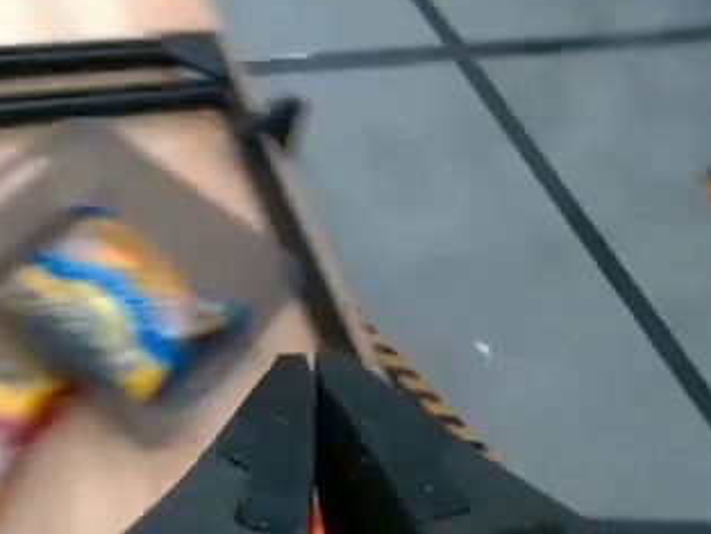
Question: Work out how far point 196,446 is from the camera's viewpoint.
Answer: about 466 millimeters

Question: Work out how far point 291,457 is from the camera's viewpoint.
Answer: about 71 millimeters

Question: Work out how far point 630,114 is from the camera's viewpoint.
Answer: about 2139 millimeters

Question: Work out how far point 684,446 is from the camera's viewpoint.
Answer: about 1529 millimeters

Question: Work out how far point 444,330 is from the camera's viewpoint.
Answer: about 1506 millimeters

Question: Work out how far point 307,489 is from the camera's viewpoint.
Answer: about 67 millimeters

